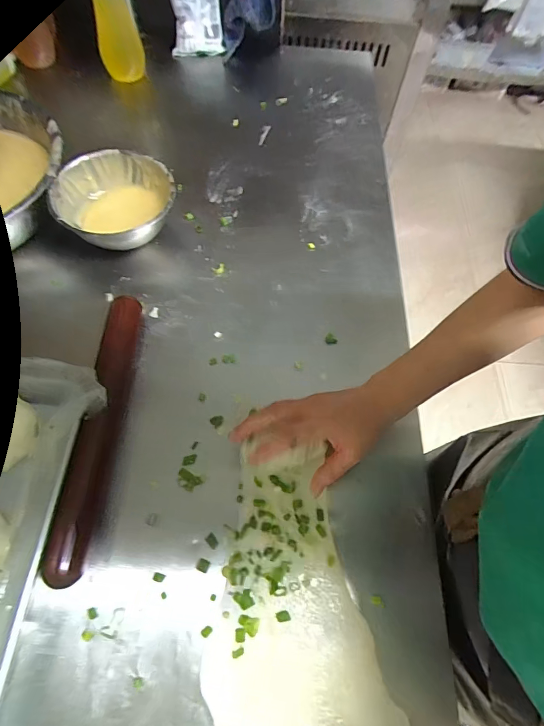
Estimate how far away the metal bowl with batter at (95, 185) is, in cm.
56.5
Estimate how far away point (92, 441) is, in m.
0.42
